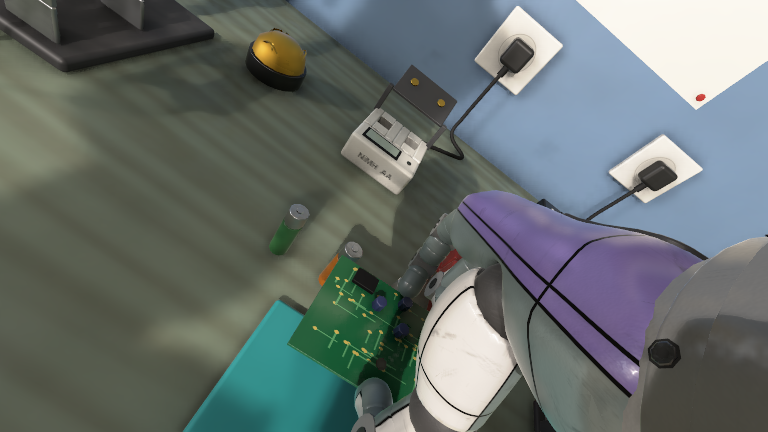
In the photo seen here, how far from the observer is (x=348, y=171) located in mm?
348

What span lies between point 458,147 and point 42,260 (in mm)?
483

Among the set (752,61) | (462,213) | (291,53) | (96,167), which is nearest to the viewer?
(462,213)

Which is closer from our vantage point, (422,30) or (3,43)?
(3,43)

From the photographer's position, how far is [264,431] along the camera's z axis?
0.17 meters

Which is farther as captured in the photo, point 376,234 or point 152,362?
point 376,234

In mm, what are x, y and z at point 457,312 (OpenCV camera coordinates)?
(20, 26, 87)

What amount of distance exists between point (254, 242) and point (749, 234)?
734 millimetres

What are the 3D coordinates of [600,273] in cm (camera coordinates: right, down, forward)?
(4.0, 1.1, 6.0)

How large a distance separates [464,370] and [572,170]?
1.820 feet

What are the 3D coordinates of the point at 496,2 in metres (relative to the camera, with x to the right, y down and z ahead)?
(0.154, -0.292, 0.441)

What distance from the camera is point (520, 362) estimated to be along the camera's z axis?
72 millimetres

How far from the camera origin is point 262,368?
7.38 inches

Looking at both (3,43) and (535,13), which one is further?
(535,13)

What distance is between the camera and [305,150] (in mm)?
331

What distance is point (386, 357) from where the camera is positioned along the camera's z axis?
0.539 feet

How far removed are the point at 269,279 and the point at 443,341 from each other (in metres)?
0.17

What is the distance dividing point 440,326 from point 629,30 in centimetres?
51.9

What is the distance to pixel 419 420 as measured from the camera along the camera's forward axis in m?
0.10

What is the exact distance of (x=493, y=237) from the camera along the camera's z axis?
96mm

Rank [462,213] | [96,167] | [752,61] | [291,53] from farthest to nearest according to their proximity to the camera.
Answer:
[752,61], [291,53], [96,167], [462,213]

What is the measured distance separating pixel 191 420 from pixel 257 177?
18.0cm

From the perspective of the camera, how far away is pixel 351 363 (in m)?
0.15
